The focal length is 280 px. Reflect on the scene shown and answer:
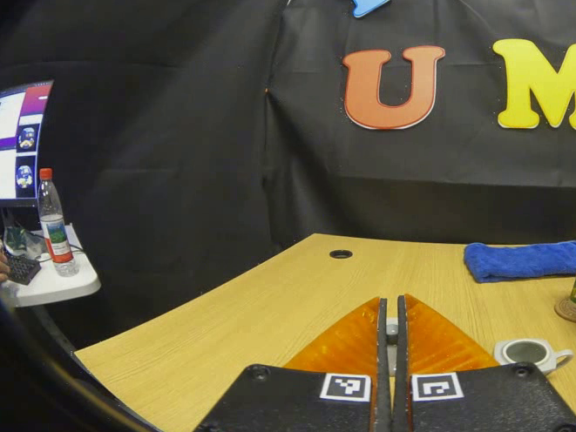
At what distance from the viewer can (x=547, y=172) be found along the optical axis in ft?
1.421

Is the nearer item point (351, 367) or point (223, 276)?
point (351, 367)

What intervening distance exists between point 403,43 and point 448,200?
0.562m

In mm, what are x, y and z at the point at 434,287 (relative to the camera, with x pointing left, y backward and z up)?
(-240, -419, -149)

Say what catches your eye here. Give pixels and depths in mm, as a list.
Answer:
- lidless teapot (530,354): 149 mm
- worktop (251,310): 395 mm

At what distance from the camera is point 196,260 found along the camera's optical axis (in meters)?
0.805

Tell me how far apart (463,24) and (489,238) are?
28.16 inches

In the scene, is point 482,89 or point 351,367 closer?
point 351,367

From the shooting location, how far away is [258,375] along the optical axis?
79mm

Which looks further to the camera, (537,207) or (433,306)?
(537,207)

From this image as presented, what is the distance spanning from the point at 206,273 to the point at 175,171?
342mm

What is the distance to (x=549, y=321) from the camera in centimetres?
22.9

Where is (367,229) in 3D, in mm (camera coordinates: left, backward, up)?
(-227, -781, -46)

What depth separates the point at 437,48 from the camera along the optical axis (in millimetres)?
569

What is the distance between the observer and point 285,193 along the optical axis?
921 mm

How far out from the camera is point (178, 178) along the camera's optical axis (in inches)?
29.38

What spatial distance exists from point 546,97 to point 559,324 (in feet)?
2.007

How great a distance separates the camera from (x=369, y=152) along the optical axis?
0.727m
